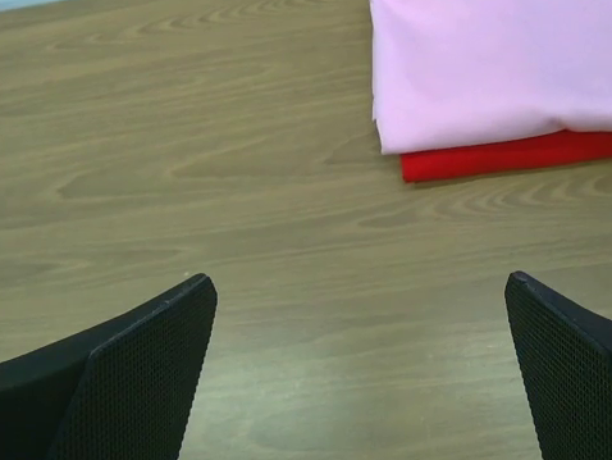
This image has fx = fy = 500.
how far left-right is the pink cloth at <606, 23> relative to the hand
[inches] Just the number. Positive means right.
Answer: 6.8
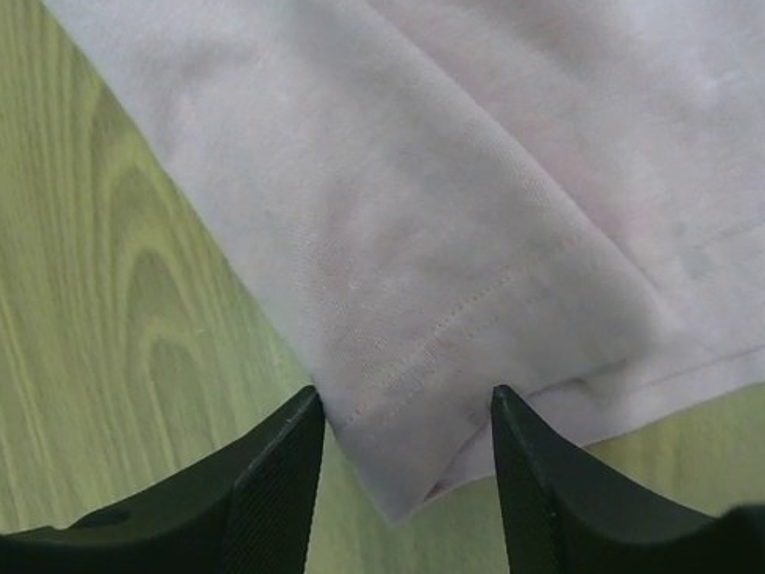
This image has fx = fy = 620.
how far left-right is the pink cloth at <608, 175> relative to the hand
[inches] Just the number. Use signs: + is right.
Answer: 1.8
